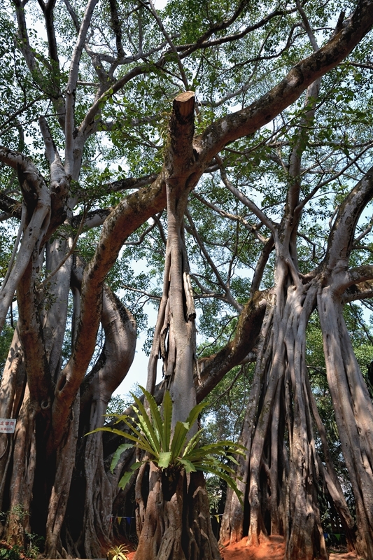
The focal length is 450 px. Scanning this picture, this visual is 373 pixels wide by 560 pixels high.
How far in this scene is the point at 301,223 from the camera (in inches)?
390

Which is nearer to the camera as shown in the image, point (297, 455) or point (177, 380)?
point (177, 380)

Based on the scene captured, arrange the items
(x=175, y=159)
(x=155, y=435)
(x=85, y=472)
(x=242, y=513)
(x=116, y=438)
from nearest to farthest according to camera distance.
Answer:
(x=155, y=435)
(x=175, y=159)
(x=242, y=513)
(x=85, y=472)
(x=116, y=438)

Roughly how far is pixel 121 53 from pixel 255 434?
6950 millimetres

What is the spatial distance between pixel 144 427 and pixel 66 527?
13.0ft

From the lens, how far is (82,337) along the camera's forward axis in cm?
564

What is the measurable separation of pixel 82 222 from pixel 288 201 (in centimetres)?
335

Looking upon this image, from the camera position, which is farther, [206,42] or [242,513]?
[206,42]

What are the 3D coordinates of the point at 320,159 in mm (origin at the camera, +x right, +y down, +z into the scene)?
(2842, -2552, 9641)

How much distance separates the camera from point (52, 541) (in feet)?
18.9

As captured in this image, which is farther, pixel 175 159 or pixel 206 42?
pixel 206 42

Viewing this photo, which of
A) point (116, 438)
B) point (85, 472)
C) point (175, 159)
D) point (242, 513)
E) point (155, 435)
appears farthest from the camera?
point (116, 438)

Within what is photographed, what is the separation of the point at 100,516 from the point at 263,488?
9.23 feet

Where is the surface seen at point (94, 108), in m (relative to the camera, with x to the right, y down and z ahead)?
(-1.66, -3.08, 8.16)

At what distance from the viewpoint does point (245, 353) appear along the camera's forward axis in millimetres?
7840

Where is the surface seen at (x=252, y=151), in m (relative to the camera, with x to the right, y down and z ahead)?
(0.80, -1.56, 5.50)

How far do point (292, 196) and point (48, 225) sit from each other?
12.3 feet

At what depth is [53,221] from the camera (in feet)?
20.4

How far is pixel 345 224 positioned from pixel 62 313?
4590 mm

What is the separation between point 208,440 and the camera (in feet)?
50.5

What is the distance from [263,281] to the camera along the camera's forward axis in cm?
1245

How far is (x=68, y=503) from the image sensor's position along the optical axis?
6840 millimetres

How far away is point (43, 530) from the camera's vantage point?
6.17 meters
